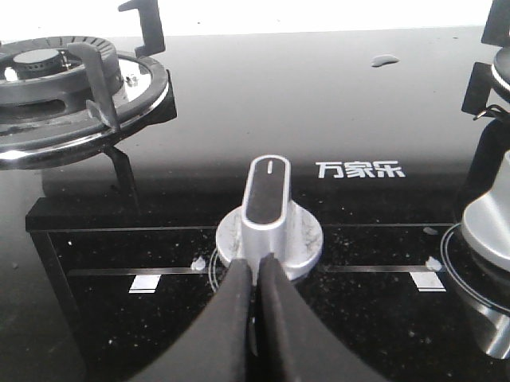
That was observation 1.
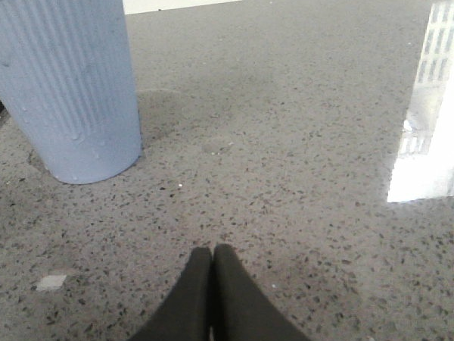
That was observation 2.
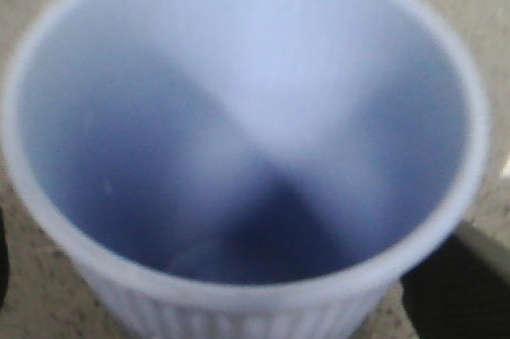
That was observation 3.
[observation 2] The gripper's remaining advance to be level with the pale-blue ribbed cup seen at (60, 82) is 7 centimeters.
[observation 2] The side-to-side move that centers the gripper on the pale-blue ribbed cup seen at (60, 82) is 7 centimeters left.
